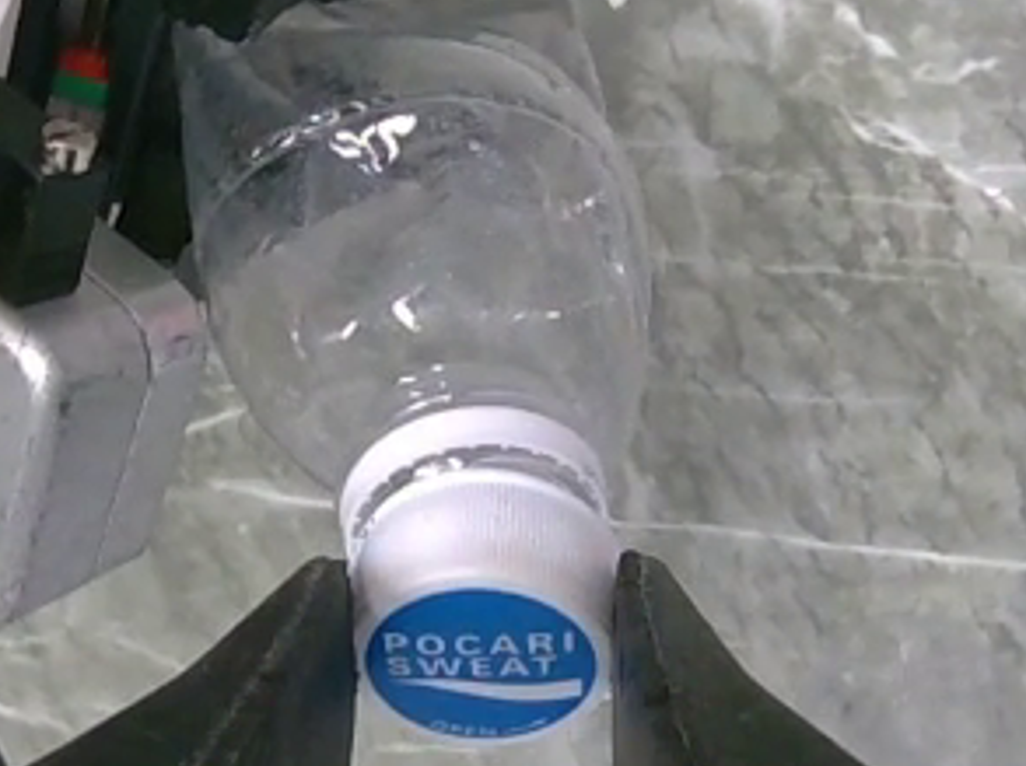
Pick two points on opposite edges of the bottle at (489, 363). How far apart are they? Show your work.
Physical size ≈ 5.5 cm
Edges: (245, 394), (644, 344)
Size in pixels = √((644 - 245)² + (394 - 344)²) = 402 px
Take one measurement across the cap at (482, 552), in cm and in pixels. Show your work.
Physical size ≈ 3.6 cm
Edges: (463, 412), (508, 741)
Size in pixels = √((508 - 463)² + (741 - 412)²) = 332 px
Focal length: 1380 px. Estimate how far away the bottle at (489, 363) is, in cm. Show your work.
Distance from the camera = focal length × physical size / size in pixels = 1380 × 5.5 / 402 = 18.9 cm
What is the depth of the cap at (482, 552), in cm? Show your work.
Distance from the camera = focal length × physical size / size in pixels = 1380 × 3.6 / 332 = 15.0 cm
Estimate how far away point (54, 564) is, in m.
0.15
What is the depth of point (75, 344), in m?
0.14
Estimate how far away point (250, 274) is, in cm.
18.5
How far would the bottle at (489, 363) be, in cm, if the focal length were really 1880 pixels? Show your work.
Distance from the camera = focal length × physical size / size in pixels = 1880 × 5.5 / 402 = 25.7 cm
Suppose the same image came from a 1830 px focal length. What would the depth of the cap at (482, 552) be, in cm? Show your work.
Distance from the camera = focal length × physical size / size in pixels = 1830 × 3.6 / 332 = 19.8 cm
